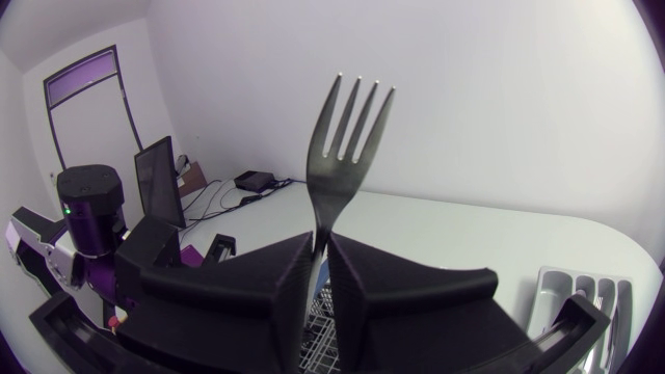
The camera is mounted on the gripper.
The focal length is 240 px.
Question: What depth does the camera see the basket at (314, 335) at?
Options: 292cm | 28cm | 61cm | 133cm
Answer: 28cm

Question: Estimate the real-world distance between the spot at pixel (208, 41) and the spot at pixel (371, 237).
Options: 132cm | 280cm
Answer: 132cm

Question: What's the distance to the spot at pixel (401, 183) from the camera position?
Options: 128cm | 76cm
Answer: 76cm

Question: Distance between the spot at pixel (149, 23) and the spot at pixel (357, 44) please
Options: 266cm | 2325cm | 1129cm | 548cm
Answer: 266cm

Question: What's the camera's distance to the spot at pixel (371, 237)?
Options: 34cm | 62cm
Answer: 62cm

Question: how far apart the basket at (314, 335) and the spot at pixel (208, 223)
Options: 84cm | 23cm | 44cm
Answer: 84cm

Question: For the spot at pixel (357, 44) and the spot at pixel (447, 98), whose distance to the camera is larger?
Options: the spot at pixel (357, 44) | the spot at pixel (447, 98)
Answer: the spot at pixel (357, 44)

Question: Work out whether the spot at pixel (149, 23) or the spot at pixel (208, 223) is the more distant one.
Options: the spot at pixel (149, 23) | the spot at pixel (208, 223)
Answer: the spot at pixel (149, 23)

